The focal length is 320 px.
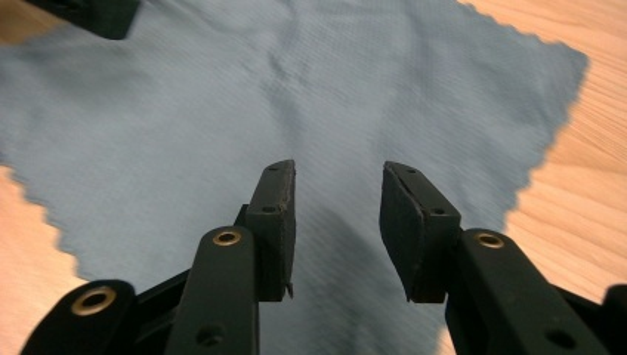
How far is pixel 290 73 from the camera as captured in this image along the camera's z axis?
16.5cm

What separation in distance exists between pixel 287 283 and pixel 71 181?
0.109m

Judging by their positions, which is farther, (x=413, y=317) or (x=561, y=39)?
(x=561, y=39)

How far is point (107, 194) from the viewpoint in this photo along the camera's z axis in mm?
127

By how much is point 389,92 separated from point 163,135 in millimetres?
109

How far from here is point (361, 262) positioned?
116 mm

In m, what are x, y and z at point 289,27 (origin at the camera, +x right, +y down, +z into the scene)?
(-0.014, -0.086, 0.185)

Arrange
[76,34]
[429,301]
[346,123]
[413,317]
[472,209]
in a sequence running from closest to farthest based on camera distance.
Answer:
[429,301] < [413,317] < [472,209] < [346,123] < [76,34]

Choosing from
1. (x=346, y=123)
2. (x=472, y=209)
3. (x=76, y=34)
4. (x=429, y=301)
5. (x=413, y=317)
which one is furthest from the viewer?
(x=76, y=34)

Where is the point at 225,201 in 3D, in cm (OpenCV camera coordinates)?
(-3.5, 1.0, 12.7)

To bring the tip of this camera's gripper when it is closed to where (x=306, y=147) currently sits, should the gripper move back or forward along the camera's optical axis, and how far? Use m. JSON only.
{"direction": "forward", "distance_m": 0.029}

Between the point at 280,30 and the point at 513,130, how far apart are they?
0.436 feet

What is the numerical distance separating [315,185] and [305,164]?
0.011 metres

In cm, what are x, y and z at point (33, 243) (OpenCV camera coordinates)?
(-10.2, 2.4, 11.7)

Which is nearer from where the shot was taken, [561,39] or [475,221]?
[475,221]

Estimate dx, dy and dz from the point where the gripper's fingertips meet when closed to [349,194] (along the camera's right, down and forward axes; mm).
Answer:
(6, 0, 18)

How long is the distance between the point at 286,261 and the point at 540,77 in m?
0.174

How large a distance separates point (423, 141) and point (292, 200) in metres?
0.084

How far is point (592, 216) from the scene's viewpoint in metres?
0.127

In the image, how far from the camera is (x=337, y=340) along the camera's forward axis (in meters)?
0.103

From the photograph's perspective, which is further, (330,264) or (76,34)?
(76,34)

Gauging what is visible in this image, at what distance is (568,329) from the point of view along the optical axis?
46 mm

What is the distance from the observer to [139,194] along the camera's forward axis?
12.8 centimetres

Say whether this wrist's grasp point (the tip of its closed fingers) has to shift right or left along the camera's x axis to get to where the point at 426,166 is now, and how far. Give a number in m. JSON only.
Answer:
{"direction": "right", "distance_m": 0.040}

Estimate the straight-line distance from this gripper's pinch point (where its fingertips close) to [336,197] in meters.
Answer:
0.017

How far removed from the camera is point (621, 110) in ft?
0.519

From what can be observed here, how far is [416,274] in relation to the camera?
0.073 metres
